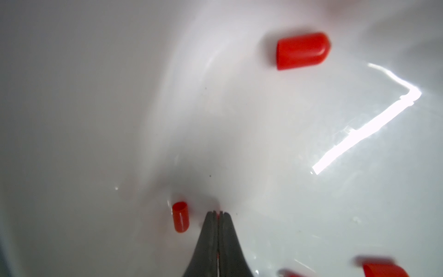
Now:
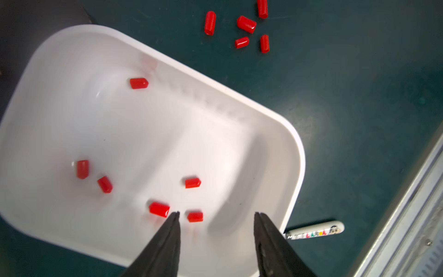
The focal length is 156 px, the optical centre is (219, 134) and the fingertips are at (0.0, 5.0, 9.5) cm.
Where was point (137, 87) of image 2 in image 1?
[295, 64]
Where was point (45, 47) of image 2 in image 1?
out of view
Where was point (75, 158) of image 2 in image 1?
[170, 197]
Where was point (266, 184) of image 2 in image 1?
out of view
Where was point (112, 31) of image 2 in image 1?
out of view
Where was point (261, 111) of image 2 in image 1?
out of view
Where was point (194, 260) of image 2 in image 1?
out of view
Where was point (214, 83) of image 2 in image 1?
out of view
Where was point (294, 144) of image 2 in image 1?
out of view
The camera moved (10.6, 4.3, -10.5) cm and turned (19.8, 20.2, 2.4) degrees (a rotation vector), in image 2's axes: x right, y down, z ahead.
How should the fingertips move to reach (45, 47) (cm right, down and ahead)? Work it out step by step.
Same point in image 1: out of view, so can't triangulate
Depth by eye: about 11.9 cm
Right of the camera: about -13.4 cm
Down from the camera: about -6.3 cm
From the fingertips = (right, down, depth) - fingertips = (-13.4, -6.3, 11.9) - (0.0, 5.0, 9.5) = (-13.4, -11.3, 2.4) cm
Between the fingers? no
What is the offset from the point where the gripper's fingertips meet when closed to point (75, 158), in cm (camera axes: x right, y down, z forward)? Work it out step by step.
Same point in image 1: (170, 197)
Lens distortion: small
With the camera's turn undone = (170, 197) rotated by (-19.8, -20.2, -2.4) degrees = (77, 307)
Shift in y = 307 - 158 = 149 px
Pixels from centre = 307 - 134 = 173 px
Depth = (focal length * move down - pixels from centre * move ahead) / shift = (156 * 4.3 - 173 * (-10.5)) / 149 = (670.8 - (-1816.5)) / 149 = 2487.3 / 149 = 16.7 cm
Right of the camera: about -15.5 cm
Down from the camera: about 2.4 cm
From the fingertips = (right, down, depth) - fingertips = (-15.5, 2.4, 16.7) - (0.0, 5.0, 9.5) = (-15.5, -2.6, 7.2) cm
Between the fingers? no
